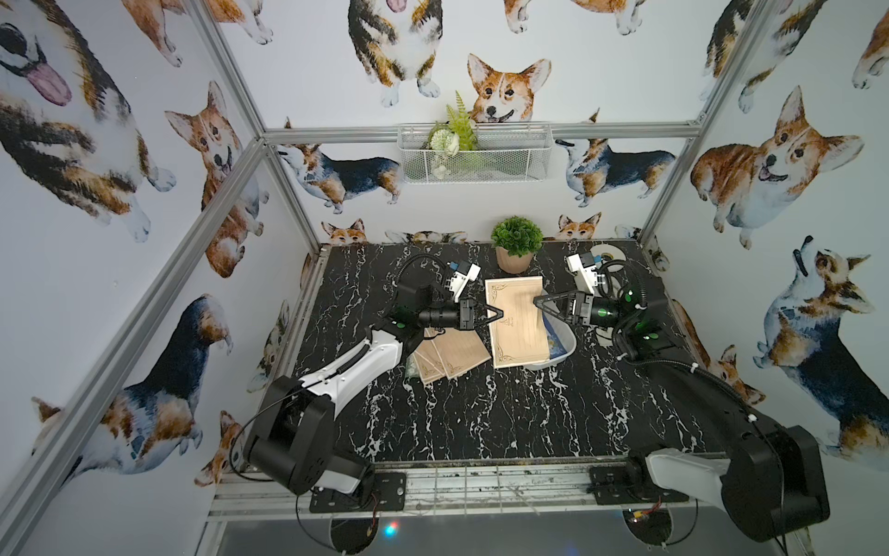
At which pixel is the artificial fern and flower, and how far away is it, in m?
(446, 141), 0.837 m
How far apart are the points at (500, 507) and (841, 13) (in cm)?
118.7
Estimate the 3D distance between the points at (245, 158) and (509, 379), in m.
0.876
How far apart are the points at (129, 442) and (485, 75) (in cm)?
101.0
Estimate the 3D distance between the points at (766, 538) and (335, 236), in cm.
125.9
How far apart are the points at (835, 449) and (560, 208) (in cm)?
84.0
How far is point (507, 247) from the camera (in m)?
1.031
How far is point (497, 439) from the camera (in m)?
0.825
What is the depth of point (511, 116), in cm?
93.2
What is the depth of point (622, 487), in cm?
75.1
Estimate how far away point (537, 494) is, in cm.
75.1
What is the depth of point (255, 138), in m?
0.913
